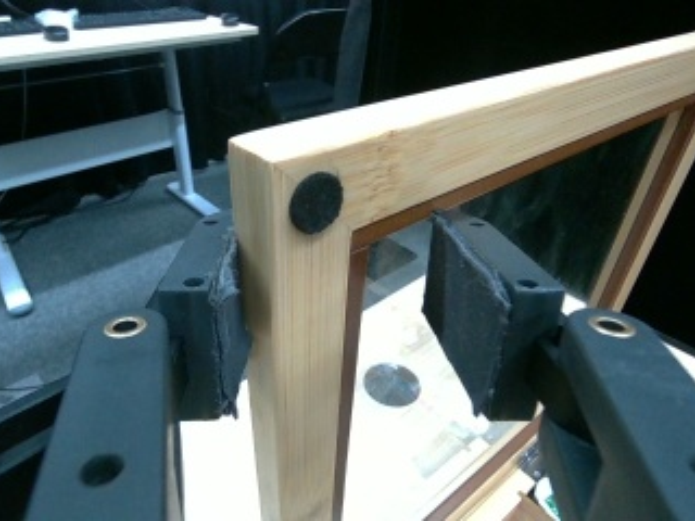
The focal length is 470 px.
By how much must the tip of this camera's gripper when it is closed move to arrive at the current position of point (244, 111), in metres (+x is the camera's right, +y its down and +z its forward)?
(-0.520, -0.748, 2.215)

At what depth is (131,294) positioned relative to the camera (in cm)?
150.2

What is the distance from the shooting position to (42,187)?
181.0 centimetres

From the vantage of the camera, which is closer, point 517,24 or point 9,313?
point 517,24

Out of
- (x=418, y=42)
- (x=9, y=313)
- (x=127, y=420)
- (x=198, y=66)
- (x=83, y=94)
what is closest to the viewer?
(x=127, y=420)

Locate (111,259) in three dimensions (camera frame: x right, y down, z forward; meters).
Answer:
(-0.861, -0.004, 1.650)

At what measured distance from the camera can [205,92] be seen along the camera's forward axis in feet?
6.982

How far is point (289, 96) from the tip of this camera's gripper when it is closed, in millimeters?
1959

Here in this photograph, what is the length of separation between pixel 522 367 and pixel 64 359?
57.18 inches

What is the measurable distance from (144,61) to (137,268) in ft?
2.760

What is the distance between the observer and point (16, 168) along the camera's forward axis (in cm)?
153.6

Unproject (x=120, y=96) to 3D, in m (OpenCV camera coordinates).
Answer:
(-0.909, -0.657, 1.808)

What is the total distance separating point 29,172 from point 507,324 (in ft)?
6.266

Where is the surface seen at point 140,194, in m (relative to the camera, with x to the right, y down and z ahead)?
(-0.948, -0.303, 2.076)

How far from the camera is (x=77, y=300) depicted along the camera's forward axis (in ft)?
4.762

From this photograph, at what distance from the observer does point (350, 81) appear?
137.4 centimetres

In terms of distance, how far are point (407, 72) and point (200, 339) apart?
4.400 feet

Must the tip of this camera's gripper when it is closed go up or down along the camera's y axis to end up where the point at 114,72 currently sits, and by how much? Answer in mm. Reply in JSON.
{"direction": "up", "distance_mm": 733}

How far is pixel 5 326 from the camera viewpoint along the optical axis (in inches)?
52.24

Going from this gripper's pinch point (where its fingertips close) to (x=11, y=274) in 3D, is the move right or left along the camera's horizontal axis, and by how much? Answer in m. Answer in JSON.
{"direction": "left", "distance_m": 1.122}

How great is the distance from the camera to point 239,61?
7.163 ft

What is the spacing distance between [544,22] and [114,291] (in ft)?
4.593

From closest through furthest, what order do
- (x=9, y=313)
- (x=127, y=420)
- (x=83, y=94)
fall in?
(x=127, y=420)
(x=9, y=313)
(x=83, y=94)

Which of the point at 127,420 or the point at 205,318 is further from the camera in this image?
the point at 205,318

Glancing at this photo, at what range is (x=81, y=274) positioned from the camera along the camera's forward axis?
156.5 centimetres

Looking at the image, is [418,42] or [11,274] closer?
[418,42]

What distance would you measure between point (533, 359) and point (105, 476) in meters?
0.068
